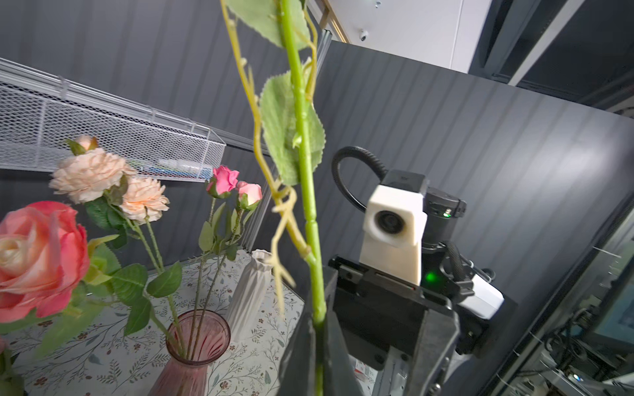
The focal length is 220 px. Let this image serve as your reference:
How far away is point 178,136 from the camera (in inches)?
21.64

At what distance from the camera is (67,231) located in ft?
0.527

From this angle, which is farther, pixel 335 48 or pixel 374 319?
pixel 335 48

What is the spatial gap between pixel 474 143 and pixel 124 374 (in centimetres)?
103.4

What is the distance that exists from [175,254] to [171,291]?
23.18 inches

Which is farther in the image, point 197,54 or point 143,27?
point 197,54

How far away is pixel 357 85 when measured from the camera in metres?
0.841

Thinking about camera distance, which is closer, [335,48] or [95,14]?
[95,14]

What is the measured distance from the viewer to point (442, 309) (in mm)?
155

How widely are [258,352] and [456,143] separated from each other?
0.832m

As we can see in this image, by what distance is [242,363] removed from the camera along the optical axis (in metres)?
0.577

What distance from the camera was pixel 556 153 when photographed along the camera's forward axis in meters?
0.604

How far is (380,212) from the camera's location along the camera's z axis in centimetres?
14.8

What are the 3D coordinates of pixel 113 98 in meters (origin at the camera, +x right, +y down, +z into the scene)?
(-0.409, -0.188, 0.445)

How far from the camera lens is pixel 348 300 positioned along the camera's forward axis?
0.191 meters

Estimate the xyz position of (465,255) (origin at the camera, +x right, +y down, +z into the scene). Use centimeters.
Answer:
(46.6, 16.7, 69.9)

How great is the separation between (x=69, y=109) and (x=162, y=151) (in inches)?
6.38
